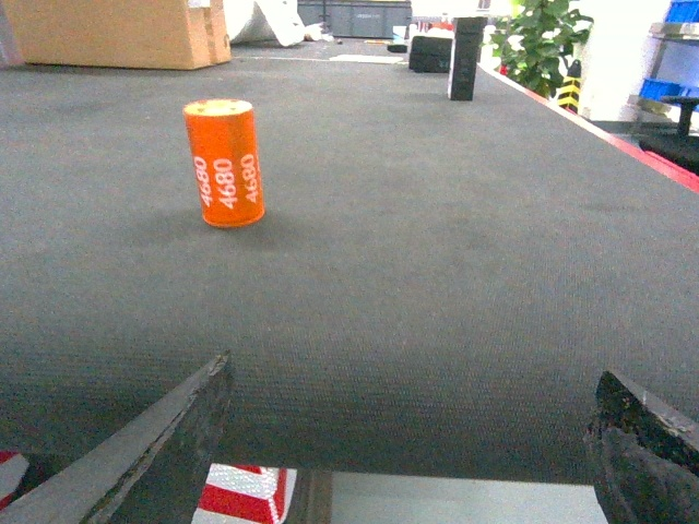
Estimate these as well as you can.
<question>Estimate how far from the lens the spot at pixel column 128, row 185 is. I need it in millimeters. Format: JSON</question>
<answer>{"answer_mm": 381}</answer>
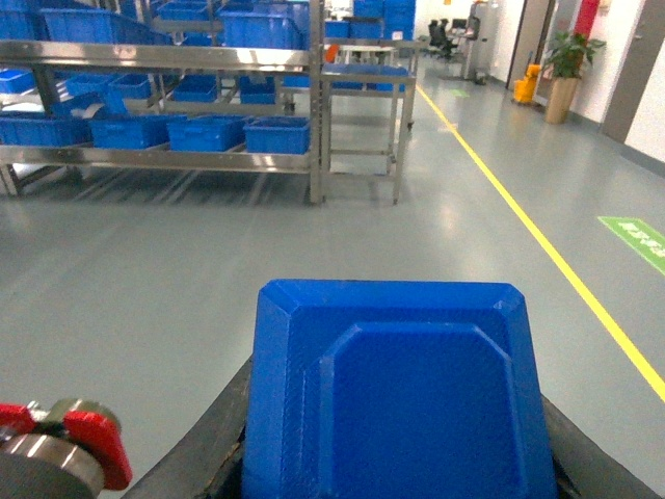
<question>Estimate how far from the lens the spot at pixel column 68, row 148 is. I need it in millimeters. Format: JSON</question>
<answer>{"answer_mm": 2394}</answer>
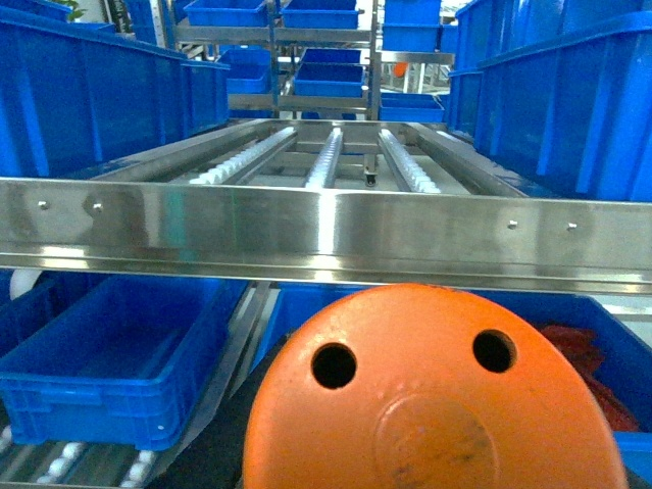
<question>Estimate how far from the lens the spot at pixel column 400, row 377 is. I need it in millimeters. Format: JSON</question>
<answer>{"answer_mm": 71}</answer>
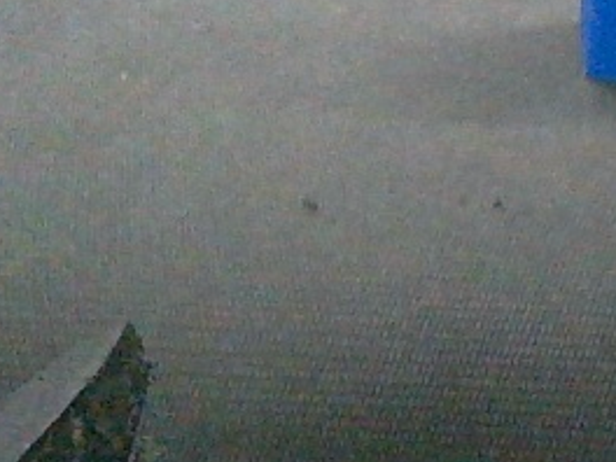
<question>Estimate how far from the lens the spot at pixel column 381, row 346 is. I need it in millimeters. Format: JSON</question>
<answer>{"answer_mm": 215}</answer>
